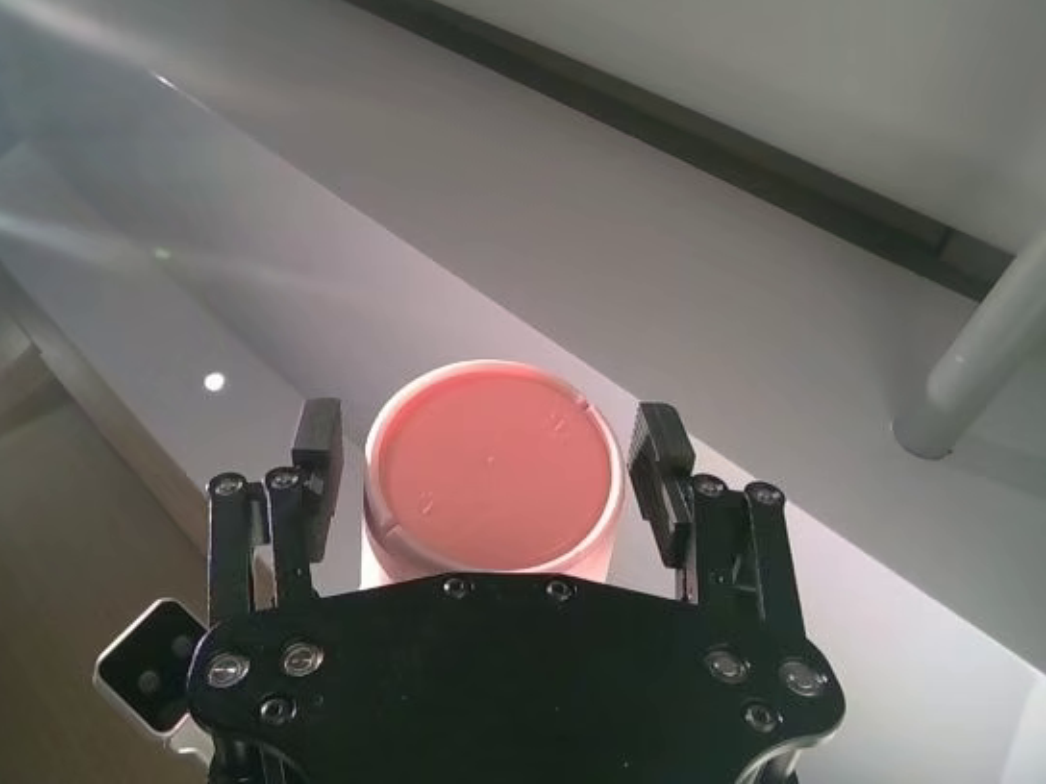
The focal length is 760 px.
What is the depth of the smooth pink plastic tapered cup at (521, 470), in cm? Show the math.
Real span ≈ 5.4 cm
Opposite edges: (366, 476), (622, 467)
Span in the image = √((622 − 366)² + (476 − 467)²) = 256 px
Depth = focal length × real span / span in the image = 760 × 5.4 / 256 = 16.0 cm
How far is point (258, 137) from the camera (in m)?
1.003
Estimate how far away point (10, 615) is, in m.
1.201
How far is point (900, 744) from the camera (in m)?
0.670
